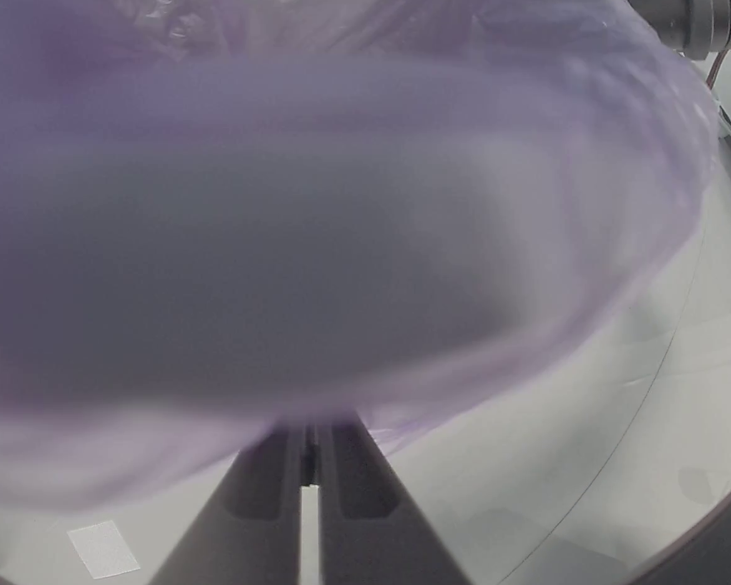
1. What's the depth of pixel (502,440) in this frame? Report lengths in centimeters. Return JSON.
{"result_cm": 27.0}
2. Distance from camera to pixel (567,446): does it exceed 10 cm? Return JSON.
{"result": true}
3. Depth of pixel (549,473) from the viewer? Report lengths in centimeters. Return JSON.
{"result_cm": 27.6}
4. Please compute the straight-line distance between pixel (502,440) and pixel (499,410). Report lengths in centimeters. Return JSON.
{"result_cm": 2.6}
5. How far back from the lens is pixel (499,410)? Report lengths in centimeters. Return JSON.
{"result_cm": 27.6}
